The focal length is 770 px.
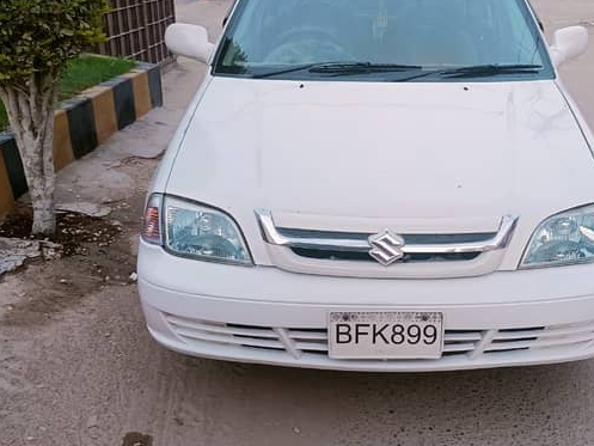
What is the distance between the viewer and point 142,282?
269cm

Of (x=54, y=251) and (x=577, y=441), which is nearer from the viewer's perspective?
(x=577, y=441)

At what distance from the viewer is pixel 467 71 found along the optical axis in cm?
341

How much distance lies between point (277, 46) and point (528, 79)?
3.90 feet

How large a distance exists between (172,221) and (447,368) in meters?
1.06

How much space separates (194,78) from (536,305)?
296 inches

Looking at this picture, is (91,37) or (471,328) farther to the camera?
(91,37)

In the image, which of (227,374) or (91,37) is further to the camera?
(91,37)

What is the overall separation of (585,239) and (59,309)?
2.36 m

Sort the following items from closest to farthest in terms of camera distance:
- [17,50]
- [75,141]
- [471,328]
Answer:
[471,328]
[17,50]
[75,141]

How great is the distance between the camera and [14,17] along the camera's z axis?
142 inches

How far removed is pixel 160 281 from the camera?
261cm

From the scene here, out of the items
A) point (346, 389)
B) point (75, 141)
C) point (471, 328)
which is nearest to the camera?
point (471, 328)

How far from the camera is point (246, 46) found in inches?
145

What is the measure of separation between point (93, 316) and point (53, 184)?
101 cm

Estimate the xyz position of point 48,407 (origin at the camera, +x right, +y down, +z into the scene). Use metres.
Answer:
(-0.91, 0.68, 2.92)

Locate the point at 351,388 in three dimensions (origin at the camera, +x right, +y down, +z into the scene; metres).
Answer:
(0.22, 0.65, 3.00)

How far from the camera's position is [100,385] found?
3051mm

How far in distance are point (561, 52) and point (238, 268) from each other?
7.65 ft

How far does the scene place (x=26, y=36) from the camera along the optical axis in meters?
3.63

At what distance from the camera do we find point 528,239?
2.48m

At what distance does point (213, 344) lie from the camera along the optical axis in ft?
8.60

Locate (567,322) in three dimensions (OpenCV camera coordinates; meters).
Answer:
(0.89, 0.33, 2.47)
